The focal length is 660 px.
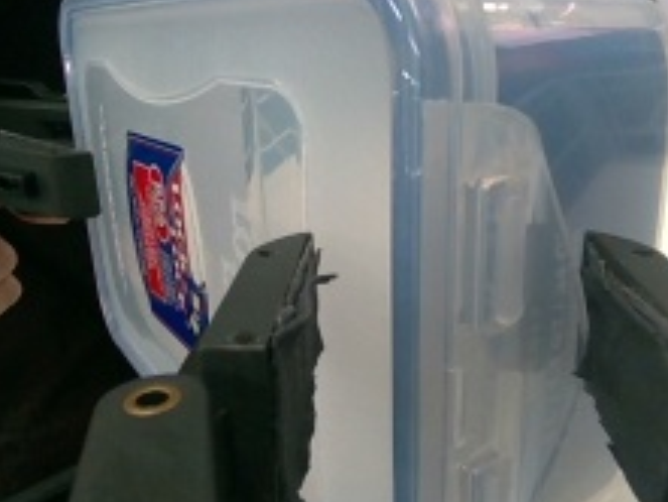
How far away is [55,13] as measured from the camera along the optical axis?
3.735 ft

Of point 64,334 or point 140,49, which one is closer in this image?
point 140,49

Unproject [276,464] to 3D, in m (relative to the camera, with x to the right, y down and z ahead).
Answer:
(-0.006, 0.024, 0.075)

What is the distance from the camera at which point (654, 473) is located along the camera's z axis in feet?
0.251

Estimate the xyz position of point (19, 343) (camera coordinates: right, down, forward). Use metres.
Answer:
(-0.596, 0.176, 1.308)

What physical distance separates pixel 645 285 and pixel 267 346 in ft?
0.160

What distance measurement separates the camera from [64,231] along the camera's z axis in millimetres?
1311

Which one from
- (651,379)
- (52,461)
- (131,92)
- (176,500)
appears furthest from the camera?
(52,461)

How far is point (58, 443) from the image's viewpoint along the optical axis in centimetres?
133.0

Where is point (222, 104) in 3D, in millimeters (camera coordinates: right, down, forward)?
(-28, -38, 171)

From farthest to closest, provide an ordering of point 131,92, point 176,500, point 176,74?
point 131,92 > point 176,74 > point 176,500

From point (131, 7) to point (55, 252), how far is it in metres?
1.212

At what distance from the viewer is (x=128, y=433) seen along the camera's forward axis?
0.064m

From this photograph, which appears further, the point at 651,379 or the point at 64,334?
the point at 64,334

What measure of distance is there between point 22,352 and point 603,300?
4.542 feet

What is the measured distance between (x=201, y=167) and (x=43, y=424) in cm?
129.1

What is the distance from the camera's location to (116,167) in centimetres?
25.3

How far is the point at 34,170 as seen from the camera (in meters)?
0.231

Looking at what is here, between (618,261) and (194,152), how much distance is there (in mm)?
133

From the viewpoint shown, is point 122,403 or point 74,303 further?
point 74,303

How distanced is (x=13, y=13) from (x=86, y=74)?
99.9 cm

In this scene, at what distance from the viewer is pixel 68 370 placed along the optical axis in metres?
1.357

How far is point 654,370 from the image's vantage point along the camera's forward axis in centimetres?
7.5
